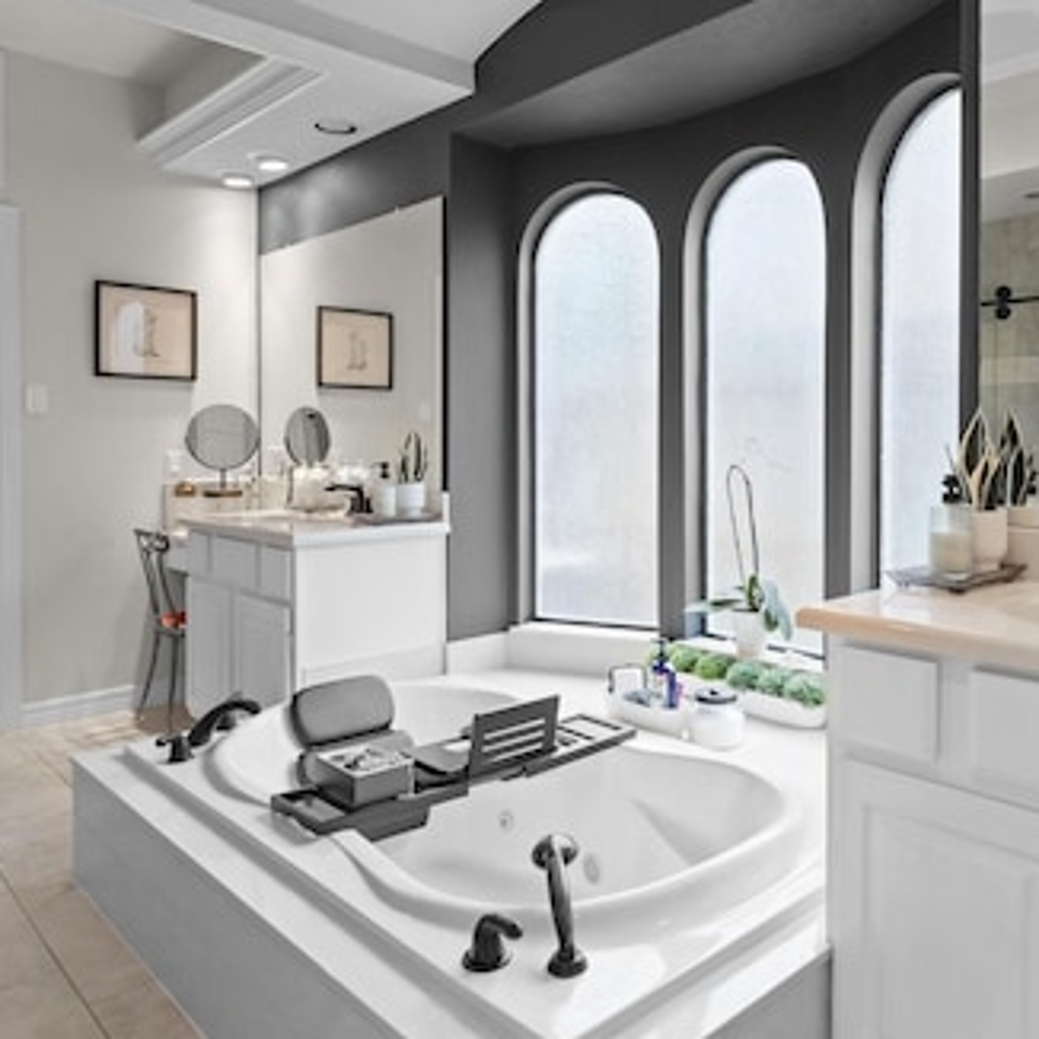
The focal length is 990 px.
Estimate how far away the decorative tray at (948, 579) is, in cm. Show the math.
Opposite edges: (891, 581), (1023, 573)
True size ≈ 26.2 cm
Size in the image = sqrt((1023 - 891)^2 + (581 - 573)^2) = 132 px
Depth = focal length * true size / size in the image = 990 * 26.2 / 132 = 196.5 cm
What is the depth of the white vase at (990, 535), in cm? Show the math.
Opposite edges: (990, 509), (990, 570)
True size ≈ 12.3 cm
Size in the image = 570 - 509 = 61 px
Depth = focal length * true size / size in the image = 990 * 12.3 / 61 = 199.6 cm
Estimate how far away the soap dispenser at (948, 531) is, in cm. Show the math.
Opposite edges: (951, 473), (950, 577)
True size ≈ 20.5 cm
Size in the image = sqrt((951 - 950)^2 + (577 - 473)^2) = 104 px
Depth = focal length * true size / size in the image = 990 * 20.5 / 104 = 195.1 cm
